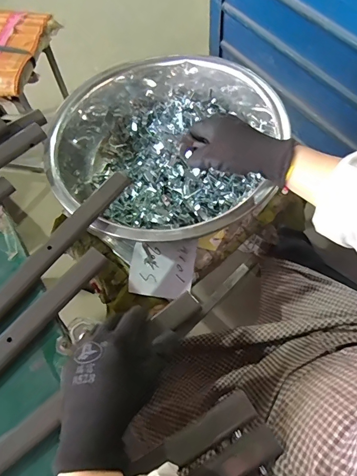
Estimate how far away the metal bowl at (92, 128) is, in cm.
61.2
